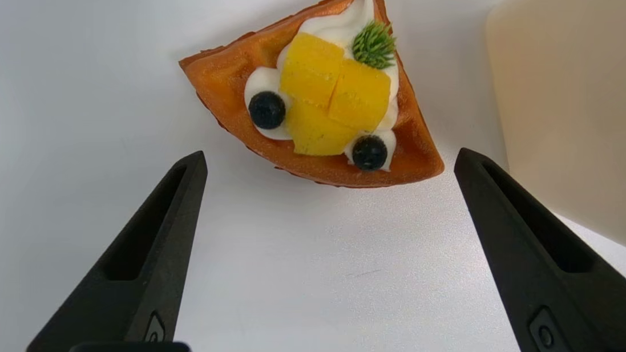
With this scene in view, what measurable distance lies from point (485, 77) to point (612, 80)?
3.03 inches

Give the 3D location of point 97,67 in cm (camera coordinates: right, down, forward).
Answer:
(-10.5, -5.3, 17.8)

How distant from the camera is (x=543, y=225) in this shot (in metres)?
0.091

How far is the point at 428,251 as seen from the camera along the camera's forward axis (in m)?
0.186

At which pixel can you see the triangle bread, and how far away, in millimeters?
(324, 95), 121 millimeters

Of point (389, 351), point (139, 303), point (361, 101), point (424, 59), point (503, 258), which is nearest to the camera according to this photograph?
point (139, 303)

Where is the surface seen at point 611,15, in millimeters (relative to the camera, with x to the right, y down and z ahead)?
(75, -41, 94)

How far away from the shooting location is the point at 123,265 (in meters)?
0.081

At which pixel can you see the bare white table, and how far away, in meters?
(80, 55), 0.177 meters

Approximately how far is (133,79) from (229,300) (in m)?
0.122

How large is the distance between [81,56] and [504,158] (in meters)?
0.211

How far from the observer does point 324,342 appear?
19.5cm

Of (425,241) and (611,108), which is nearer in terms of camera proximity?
(611,108)

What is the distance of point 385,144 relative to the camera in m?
0.134

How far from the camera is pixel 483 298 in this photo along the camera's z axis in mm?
189

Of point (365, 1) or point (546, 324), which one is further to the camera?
point (365, 1)

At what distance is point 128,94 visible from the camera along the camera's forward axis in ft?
0.588

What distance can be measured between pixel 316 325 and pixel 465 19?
167 millimetres

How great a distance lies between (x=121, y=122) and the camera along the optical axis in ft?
0.594
